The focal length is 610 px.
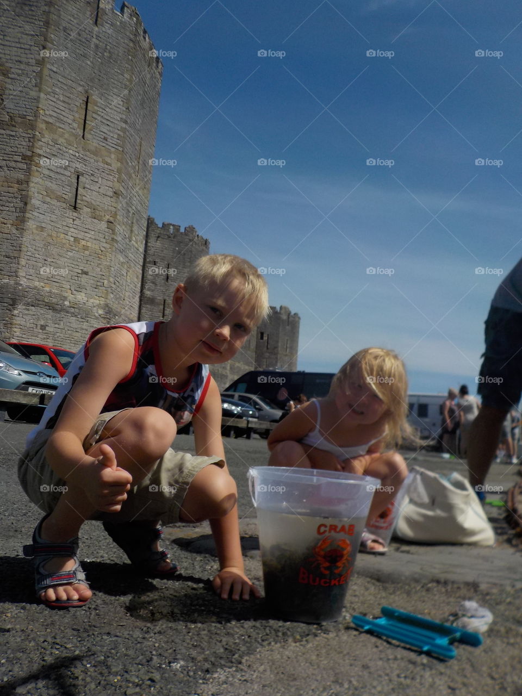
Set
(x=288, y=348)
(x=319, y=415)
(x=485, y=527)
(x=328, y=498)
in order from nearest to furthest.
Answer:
(x=485, y=527) → (x=328, y=498) → (x=319, y=415) → (x=288, y=348)

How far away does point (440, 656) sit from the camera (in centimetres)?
108

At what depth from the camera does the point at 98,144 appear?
52.7 feet

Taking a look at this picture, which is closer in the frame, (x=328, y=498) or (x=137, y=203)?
(x=328, y=498)

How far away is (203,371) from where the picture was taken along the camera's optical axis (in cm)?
188

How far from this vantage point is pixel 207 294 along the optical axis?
1667 mm

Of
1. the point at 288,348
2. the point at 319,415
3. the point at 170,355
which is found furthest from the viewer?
the point at 288,348

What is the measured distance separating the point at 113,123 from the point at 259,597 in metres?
16.5

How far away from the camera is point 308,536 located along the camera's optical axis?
1.42 metres

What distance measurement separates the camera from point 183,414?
1.82m

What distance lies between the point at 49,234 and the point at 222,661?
1559 centimetres

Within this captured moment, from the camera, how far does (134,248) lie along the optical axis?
18.3m

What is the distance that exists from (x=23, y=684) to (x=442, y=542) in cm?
87

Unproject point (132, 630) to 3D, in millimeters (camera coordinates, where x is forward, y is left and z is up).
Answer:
(1322, 280, -614)

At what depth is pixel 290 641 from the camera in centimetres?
129

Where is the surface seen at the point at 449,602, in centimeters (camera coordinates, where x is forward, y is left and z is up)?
(122, -38, -51)

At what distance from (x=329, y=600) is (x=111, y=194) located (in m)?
16.3

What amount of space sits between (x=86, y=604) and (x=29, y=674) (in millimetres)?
391

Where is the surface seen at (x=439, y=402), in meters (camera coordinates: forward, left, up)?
(0.99, -0.29, -0.09)

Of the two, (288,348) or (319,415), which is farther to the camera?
(288,348)

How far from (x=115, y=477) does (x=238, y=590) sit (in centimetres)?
53

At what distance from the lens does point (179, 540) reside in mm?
2252
